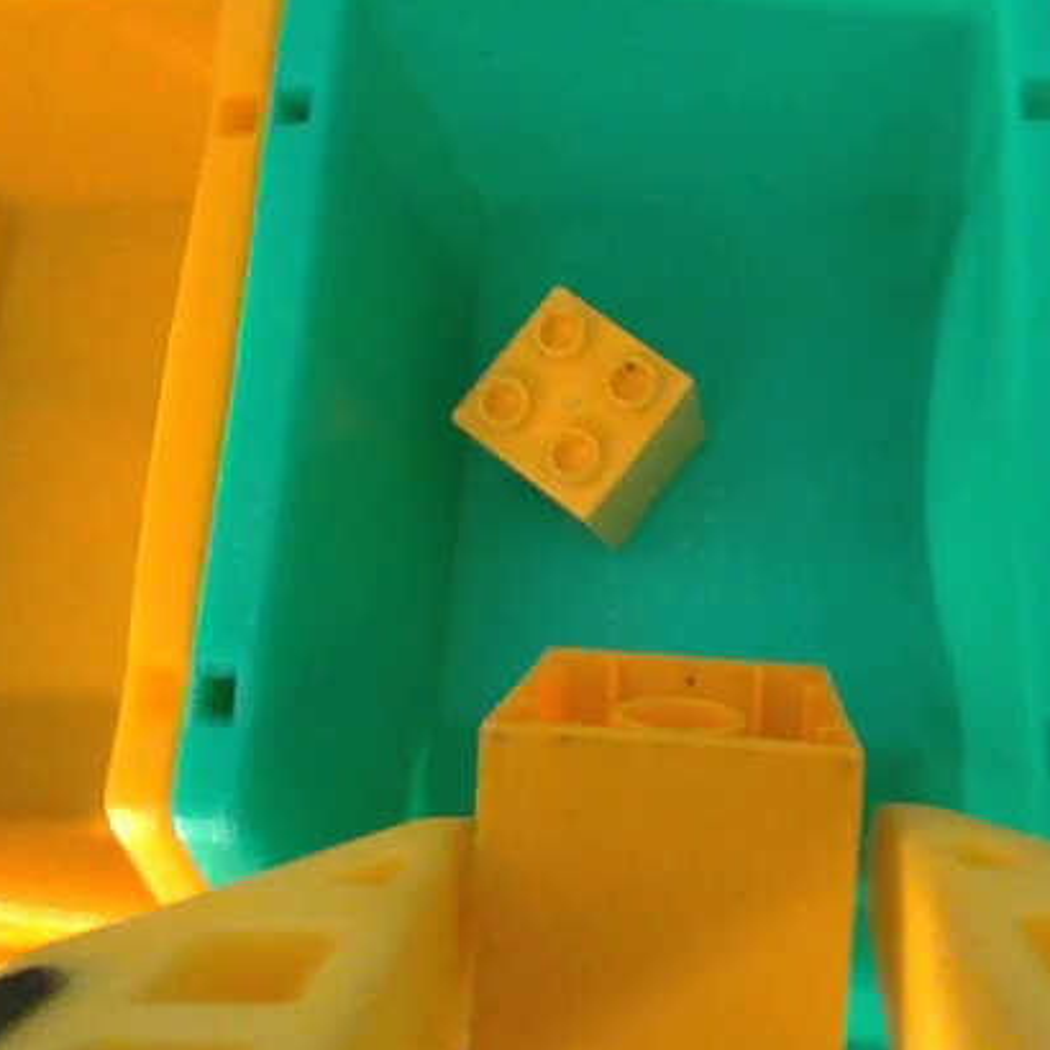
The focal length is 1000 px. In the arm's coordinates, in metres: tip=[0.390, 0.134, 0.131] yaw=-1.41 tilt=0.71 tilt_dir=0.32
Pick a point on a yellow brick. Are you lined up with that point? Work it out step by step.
Yellow brick: pixel (574, 405)
Where the gripper would land if lowered straight down: (678, 861)
Offset right in the image: about -0.026 m
Offset up in the image: about 0.070 m
Image right, in the arm's axes = (cos(yaw), sin(yaw)) = (cos(-1.41), sin(-1.41)) = (0.160, -0.987)
Image up, in the arm's axes = (-sin(yaw), cos(yaw)) = (0.987, 0.160)
Move = offset right * image right + offset up * image up = -0.026 * (0.160, -0.987) + 0.070 * (0.987, 0.160) = (0.065, 0.037) m
Goal = tip + move = (0.390, 0.134) + (0.065, 0.037) = (0.455, 0.171) m
Length of the move = sqrt(0.065^2 + 0.037^2) = 0.075 m
Lined up (within 0.02 m)? 0.075 >= 0.02, so no
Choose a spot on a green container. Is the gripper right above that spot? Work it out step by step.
Green container: pixel (774, 129)
Where the gripper would land if lowered straight down: (678, 861)
Offset right in the image: about 0.012 m
Offset up in the image: about 0.129 m
Image right, in the arm's axes = (cos(yaw), sin(yaw)) = (cos(-1.41), sin(-1.41)) = (0.160, -0.987)
Image up, in the arm's axes = (-sin(yaw), cos(yaw)) = (0.987, 0.160)
Move = offset right * image right + offset up * image up = 0.012 * (0.160, -0.987) + 0.129 * (0.987, 0.160) = (0.129, 0.009) m
Goal = tip + move = (0.390, 0.134) + (0.129, 0.009) = (0.519, 0.143) m
Length of the move = sqrt(0.129^2 + 0.009^2) = 0.129 m
Lined up (within 0.02 m)? 0.129 >= 0.02, so no
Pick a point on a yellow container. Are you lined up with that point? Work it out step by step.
Yellow container: pixel (57, 98)
Where the gripper would land if lowered straight down: (678, 861)
Offset right in the image: about -0.130 m
Offset up in the image: about 0.138 m
Image right, in the arm's axes = (cos(yaw), sin(yaw)) = (cos(-1.41), sin(-1.41)) = (0.160, -0.987)
Image up, in the arm's axes = (-sin(yaw), cos(yaw)) = (0.987, 0.160)
Move = offset right * image right + offset up * image up = -0.130 * (0.160, -0.987) + 0.138 * (0.987, 0.160) = (0.115, 0.150) m
Goal = tip + move = (0.390, 0.134) + (0.115, 0.150) = (0.505, 0.284) m
Length of the move = sqrt(0.115^2 + 0.150^2) = 0.189 m
Lined up (within 0.02 m)? 0.189 >= 0.02, so no
